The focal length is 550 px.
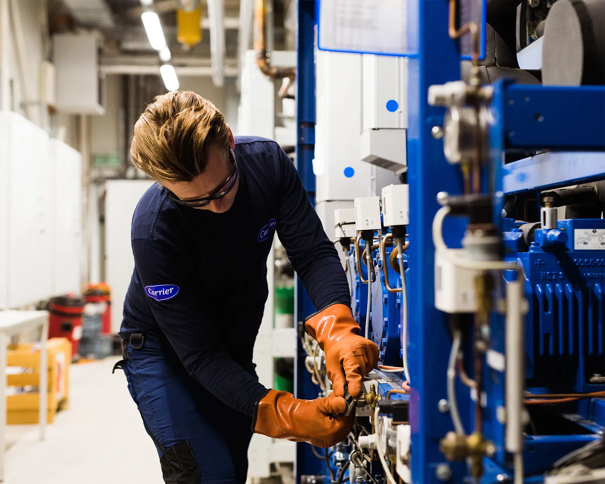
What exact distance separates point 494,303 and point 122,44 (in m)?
6.88

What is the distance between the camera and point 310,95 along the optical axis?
221 cm

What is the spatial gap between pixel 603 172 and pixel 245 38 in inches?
175

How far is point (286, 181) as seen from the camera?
61.0 inches

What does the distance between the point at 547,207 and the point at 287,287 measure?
1.92m

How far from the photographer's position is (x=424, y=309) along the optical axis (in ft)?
2.32

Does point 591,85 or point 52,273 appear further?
point 52,273

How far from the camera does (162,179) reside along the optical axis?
4.00 ft

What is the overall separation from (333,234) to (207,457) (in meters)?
1.09

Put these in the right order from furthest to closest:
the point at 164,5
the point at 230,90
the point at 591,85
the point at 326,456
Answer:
the point at 230,90 → the point at 164,5 → the point at 326,456 → the point at 591,85

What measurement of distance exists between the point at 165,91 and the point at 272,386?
21.5ft

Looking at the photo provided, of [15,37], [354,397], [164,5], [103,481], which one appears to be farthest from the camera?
[164,5]

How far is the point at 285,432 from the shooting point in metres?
1.20

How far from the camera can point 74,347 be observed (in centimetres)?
580

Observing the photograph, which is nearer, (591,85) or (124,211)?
(591,85)

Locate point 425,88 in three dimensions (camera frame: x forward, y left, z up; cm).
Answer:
(71, -16, 20)

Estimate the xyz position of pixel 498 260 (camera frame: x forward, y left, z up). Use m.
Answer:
(0.63, -0.22, -0.02)

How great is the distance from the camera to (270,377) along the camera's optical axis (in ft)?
9.14

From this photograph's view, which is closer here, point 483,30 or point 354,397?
point 483,30

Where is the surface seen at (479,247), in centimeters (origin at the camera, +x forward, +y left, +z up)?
(63, -20, -1)

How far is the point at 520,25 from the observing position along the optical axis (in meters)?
1.63

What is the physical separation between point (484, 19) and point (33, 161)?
176 inches

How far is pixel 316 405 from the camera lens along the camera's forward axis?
119cm
